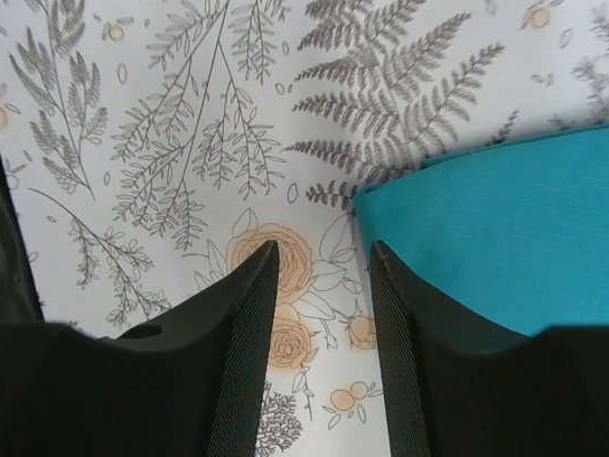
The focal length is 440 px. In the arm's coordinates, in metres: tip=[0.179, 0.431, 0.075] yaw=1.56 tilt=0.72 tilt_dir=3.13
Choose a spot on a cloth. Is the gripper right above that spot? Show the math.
Cloth: at (546, 232)
Spot straight below the gripper: (324, 217)
Error right in the picture ≈ 0.091 m
Error up in the picture ≈ -0.001 m
Picture right, in the arm's axes = (cos(yaw), sin(yaw)) = (cos(1.56), sin(1.56)) = (0.011, 1.000)
Picture up, in the arm's axes = (-sin(yaw), cos(yaw)) = (-1.000, 0.011)
Move = error right × picture right + error up × picture up = 0.091 × (0.011, 1.000) + (-0.001) × (-1.000, 0.011) = (0.002, 0.091) m
New position = tip + move = (0.179, 0.431) + (0.002, 0.091) = (0.181, 0.522) m
Length of the move = √(0.002² + 0.091²) = 0.091 m
Lined up (within 0.02 m)? 0.091 ≥ 0.02, so no
